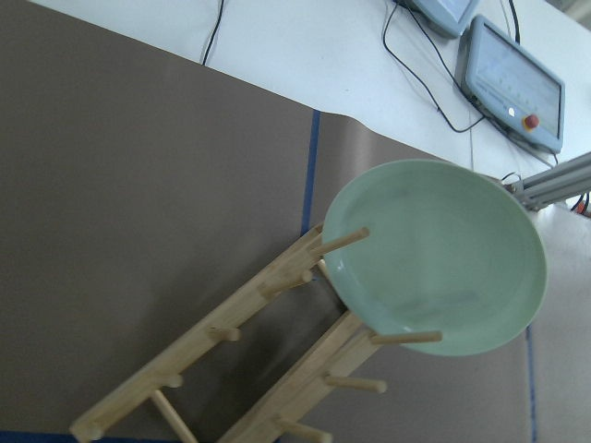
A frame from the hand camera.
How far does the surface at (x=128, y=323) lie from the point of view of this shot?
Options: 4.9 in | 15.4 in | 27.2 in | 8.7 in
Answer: 15.4 in
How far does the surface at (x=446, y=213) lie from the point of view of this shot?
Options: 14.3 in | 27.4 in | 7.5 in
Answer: 14.3 in
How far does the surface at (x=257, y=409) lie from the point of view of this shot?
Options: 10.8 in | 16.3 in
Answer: 16.3 in
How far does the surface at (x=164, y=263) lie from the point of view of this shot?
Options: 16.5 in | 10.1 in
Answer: 16.5 in
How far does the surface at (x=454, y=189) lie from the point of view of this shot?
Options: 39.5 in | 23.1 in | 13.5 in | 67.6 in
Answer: 13.5 in
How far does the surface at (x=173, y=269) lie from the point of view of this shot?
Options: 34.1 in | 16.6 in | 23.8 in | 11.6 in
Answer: 16.6 in
